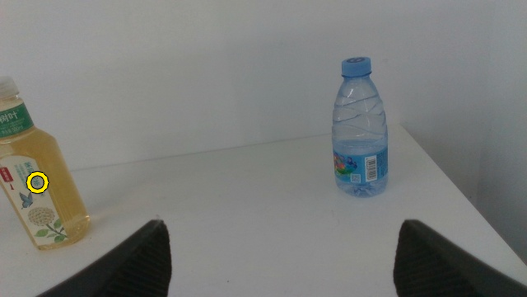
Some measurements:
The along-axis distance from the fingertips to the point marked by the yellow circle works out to 0.282 m.
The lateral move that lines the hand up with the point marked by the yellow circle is 0.263 m left.
